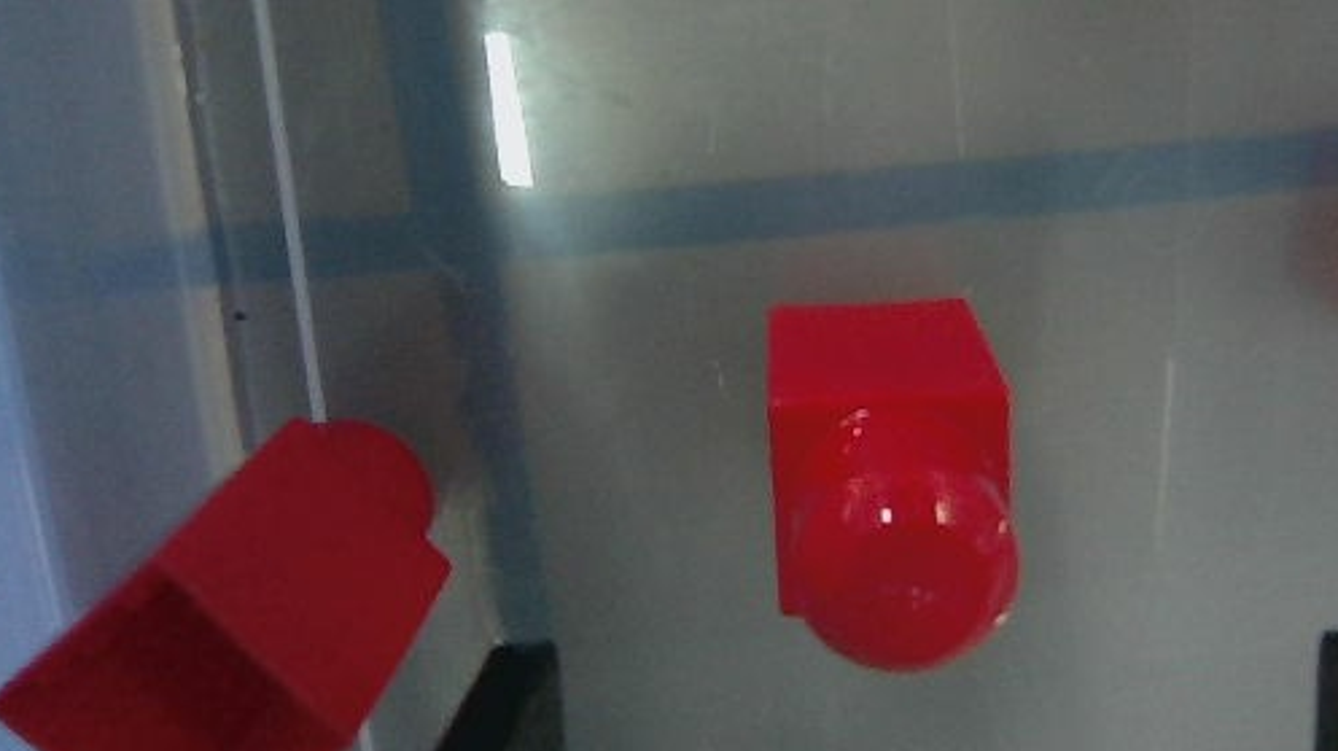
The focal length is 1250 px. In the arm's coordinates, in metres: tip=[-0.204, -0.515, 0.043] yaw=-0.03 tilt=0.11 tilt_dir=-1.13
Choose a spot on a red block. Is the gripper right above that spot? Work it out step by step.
Red block: pixel (208, 736)
Going straight down, the gripper lands at: (896, 504)
Offset right in the image ≈ -0.089 m
Offset up in the image ≈ -0.002 m
Image right, in the arm's axes = (cos(yaw), sin(yaw)) = (cos(-0.03), sin(-0.03)) = (1.000, -0.030)
Image up, in the arm's axes = (-sin(yaw), cos(yaw)) = (0.030, 1.000)
Move = offset right × image right + offset up × image up = -0.089 × (1.000, -0.030) + (-0.002) × (0.030, 1.000) = (-0.089, 0.001) m
Target = tip + move = (-0.204, -0.515) + (-0.089, 0.001) = (-0.293, -0.514) m
Distance to move = √((-0.089)² + 0.001²) = 0.089 m
Lined up (within 0.02 m)? 0.089 ≥ 0.02, so no
